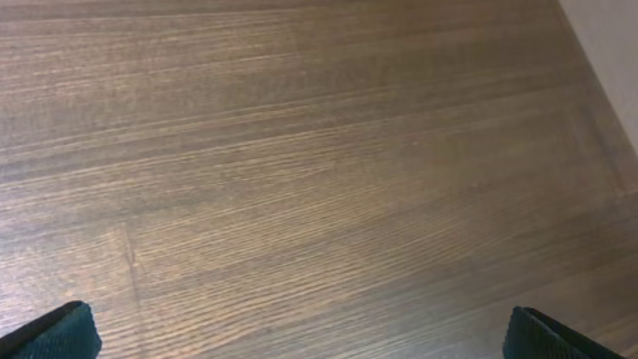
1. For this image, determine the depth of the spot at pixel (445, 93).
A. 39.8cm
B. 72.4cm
A
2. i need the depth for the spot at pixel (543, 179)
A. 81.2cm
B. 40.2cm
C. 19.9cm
B
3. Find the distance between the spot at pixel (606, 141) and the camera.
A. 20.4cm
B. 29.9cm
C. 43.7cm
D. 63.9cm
C
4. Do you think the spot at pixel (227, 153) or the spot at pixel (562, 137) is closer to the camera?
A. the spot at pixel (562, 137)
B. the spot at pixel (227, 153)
B
